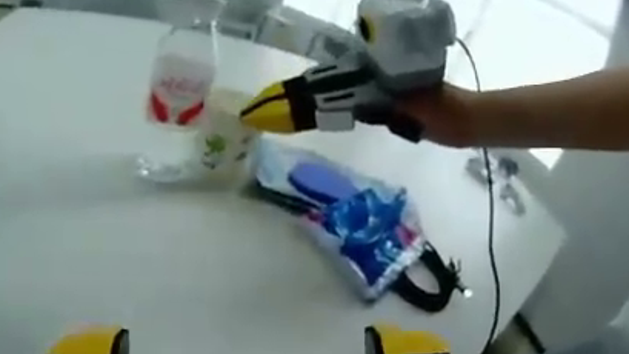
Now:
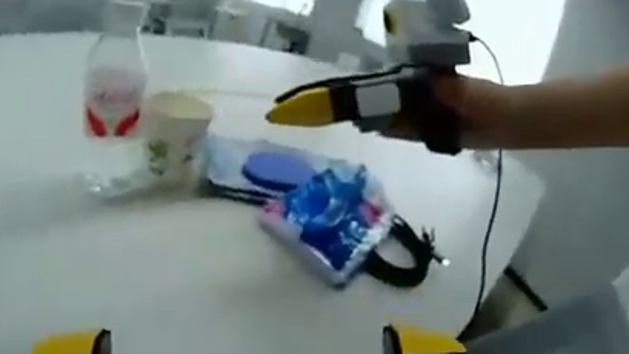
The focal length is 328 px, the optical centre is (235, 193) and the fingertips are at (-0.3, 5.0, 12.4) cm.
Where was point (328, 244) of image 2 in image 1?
[364, 259]
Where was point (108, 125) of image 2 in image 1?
[171, 112]
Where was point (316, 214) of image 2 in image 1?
[355, 230]
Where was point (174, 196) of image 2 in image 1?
[222, 191]
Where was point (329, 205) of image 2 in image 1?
[368, 223]
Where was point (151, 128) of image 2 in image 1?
[210, 122]
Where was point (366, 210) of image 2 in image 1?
[401, 232]
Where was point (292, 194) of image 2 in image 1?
[334, 207]
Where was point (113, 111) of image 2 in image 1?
[180, 99]
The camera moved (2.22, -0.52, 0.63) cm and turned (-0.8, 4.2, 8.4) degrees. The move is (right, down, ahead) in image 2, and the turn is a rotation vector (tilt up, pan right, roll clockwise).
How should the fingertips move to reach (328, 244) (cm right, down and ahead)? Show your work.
Same point in image 1: (364, 259)
Lens distortion: too large to triangulate
Depth ≈ 28.6 cm
Right of the camera ≈ 8.4 cm
Down from the camera ≈ 4.6 cm
Offset = (right, down, depth) - fingertips = (8.4, 4.6, 28.6) - (-0.3, 5.0, 12.4) = (8.7, -0.4, 16.2) cm
If I closed now, would that point be between the fingertips? no
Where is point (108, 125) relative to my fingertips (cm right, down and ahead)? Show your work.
Same point in image 1: (171, 112)
Lens distortion: too large to triangulate
Depth ≈ 25.4 cm
Right of the camera ≈ -10.5 cm
Down from the camera ≈ -5.6 cm
Offset = (right, down, depth) - fingertips = (-10.5, -5.6, 25.4) - (-0.3, 5.0, 12.4) = (-10.2, -10.6, 13.0) cm
If I closed now, would that point be between the fingertips? no
